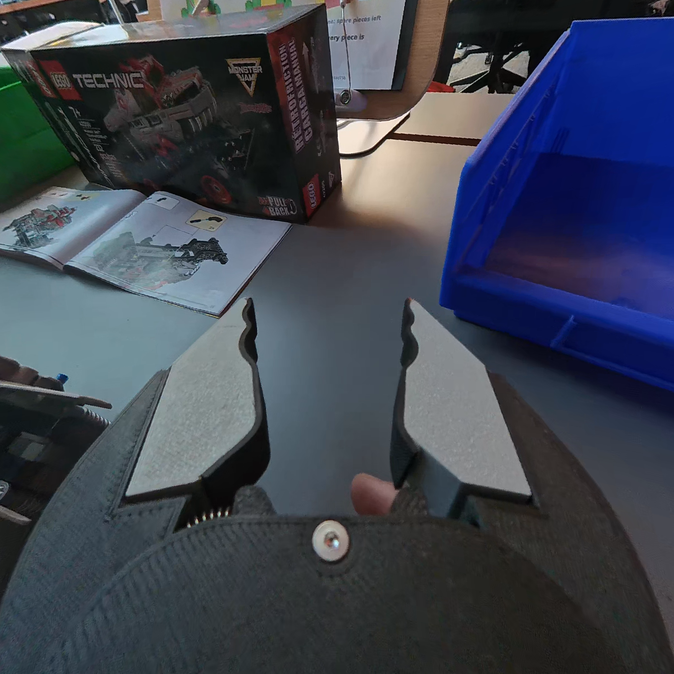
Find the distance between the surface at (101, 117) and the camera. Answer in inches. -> It's about 11.6 in away.
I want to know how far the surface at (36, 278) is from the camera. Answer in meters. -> It's roughly 0.295 m from the lens.
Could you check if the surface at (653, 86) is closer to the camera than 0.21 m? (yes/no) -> no
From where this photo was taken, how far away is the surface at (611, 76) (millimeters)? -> It's roughly 272 mm from the lens.
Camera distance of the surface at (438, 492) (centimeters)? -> It's about 6.8 cm away.
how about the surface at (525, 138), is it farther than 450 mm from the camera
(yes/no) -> no
